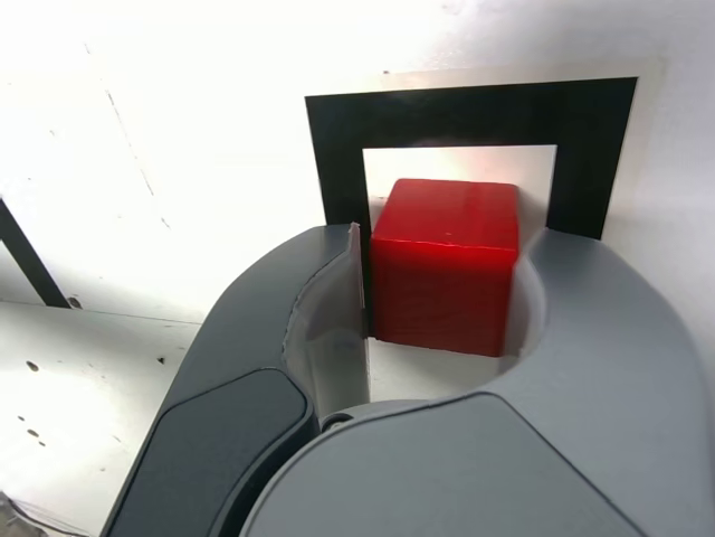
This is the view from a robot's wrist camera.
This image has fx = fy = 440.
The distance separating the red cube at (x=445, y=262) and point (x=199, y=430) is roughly 73 mm.
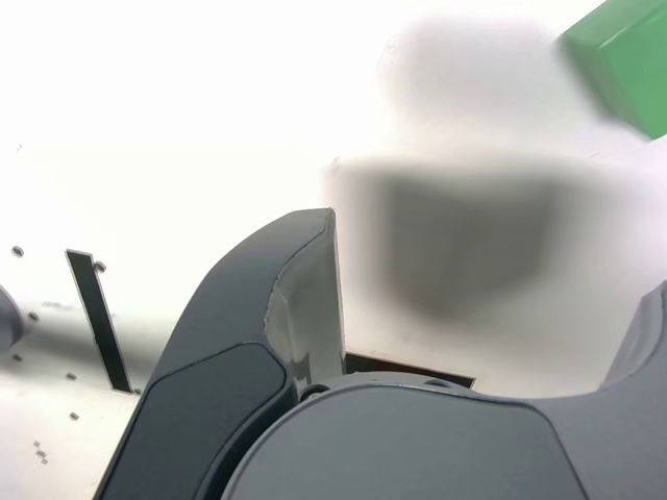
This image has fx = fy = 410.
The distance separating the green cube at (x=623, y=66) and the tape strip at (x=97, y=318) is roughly 346 mm.
